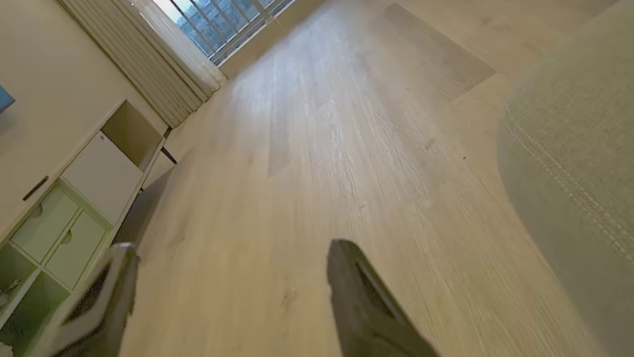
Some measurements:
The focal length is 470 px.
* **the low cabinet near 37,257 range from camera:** 1472 mm
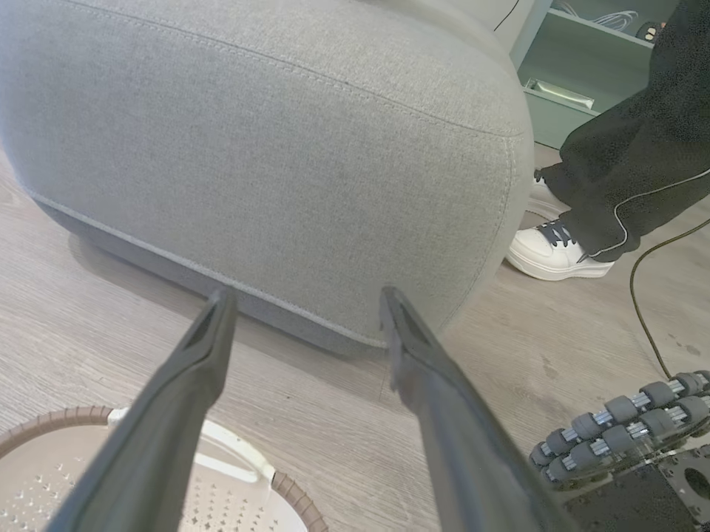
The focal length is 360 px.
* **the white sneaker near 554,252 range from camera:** 771 mm
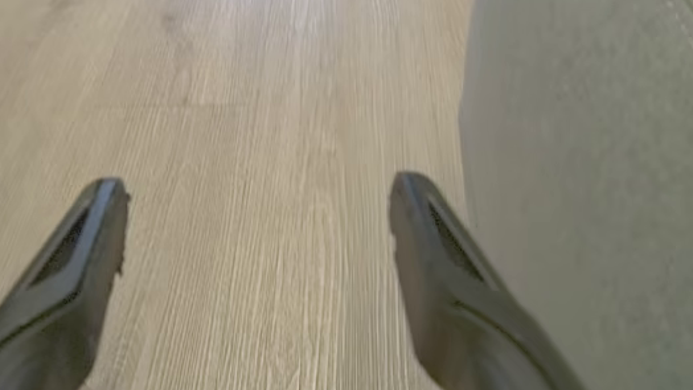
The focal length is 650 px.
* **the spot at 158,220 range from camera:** 586 mm
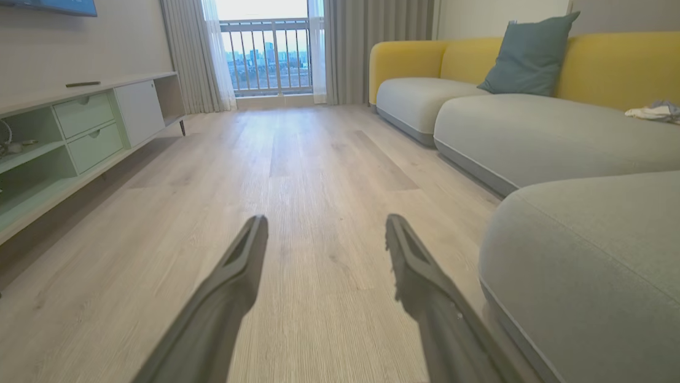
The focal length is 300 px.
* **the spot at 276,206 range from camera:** 1296 mm
